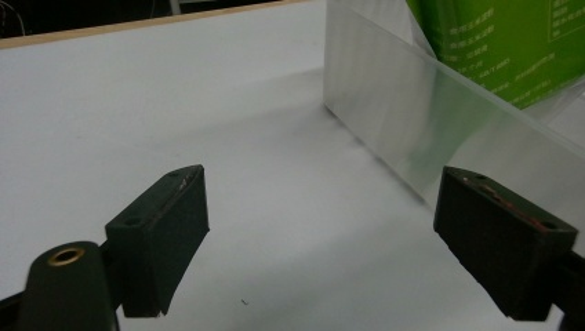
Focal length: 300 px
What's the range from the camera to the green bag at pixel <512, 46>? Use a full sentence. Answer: In camera coordinates, the green bag at pixel <512, 46> has a depth of 16.4 cm.
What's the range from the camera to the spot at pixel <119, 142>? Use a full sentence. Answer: In camera coordinates, the spot at pixel <119, 142> has a depth of 23.0 cm.
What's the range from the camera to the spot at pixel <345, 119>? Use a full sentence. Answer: In camera coordinates, the spot at pixel <345, 119> has a depth of 24.6 cm.
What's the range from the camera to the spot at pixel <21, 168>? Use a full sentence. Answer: In camera coordinates, the spot at pixel <21, 168> has a depth of 20.9 cm.
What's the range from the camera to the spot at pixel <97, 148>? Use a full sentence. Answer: In camera coordinates, the spot at pixel <97, 148> has a depth of 22.5 cm.
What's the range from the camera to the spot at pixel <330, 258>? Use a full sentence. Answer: In camera coordinates, the spot at pixel <330, 258> has a depth of 17.7 cm.
